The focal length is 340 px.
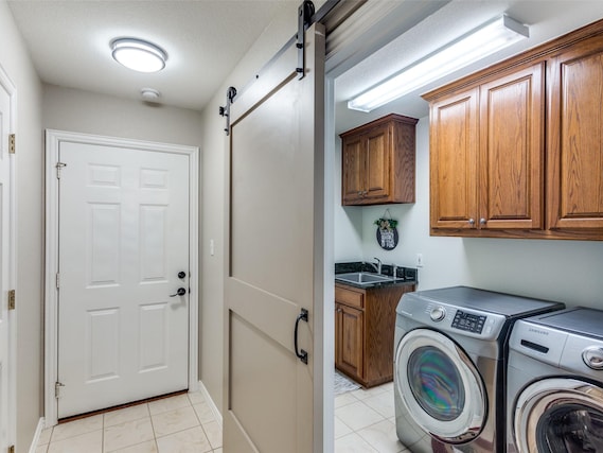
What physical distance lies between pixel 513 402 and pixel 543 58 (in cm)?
174

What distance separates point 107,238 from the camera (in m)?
2.52

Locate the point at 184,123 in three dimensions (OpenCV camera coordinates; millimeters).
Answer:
(-943, -832, 2790)

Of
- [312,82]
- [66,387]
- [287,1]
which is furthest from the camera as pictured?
[66,387]

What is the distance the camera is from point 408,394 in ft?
7.06

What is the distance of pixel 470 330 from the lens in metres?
1.82

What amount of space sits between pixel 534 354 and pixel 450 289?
987 millimetres

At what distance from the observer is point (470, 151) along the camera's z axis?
222cm

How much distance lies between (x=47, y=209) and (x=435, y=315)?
2.60 metres

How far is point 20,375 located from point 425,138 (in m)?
3.28

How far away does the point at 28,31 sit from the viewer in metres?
1.72

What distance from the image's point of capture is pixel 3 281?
1495 millimetres

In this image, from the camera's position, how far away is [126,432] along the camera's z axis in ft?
7.45

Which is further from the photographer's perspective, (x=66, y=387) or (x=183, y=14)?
(x=66, y=387)

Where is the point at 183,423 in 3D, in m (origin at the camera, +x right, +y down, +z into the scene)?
(-0.81, 1.35, 2.37)

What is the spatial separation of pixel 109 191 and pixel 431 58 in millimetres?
2304

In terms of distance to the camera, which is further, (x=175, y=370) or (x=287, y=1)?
(x=175, y=370)

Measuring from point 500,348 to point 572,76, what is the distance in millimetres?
1389

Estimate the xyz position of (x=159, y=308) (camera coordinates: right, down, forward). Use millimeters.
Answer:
(-1112, 639, 2701)

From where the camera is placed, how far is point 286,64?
1303 mm

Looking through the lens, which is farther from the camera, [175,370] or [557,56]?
[175,370]

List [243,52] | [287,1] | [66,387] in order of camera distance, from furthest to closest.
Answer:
[66,387] → [243,52] → [287,1]

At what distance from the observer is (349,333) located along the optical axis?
307cm
